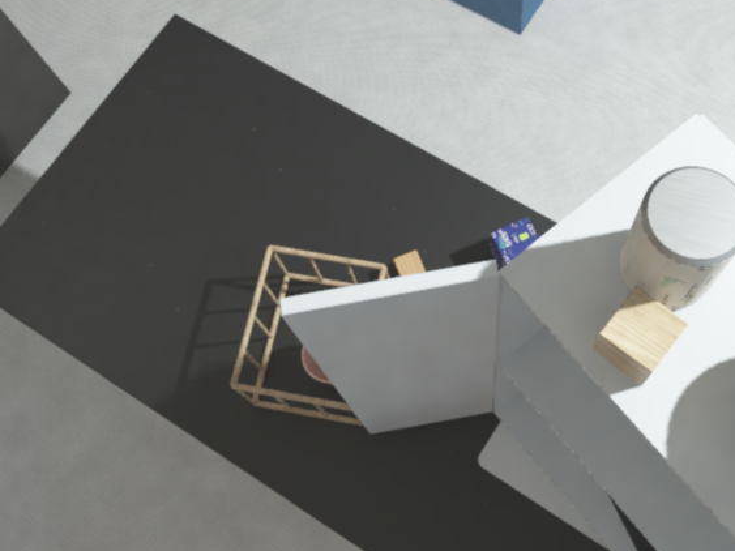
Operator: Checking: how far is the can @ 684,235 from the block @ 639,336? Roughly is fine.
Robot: 0.09m
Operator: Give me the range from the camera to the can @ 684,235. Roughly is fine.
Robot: 0.59m
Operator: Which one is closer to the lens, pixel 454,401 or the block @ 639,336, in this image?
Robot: The block @ 639,336
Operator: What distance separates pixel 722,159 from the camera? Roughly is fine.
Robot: 0.72m
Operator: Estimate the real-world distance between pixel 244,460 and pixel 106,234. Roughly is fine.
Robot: 0.43m
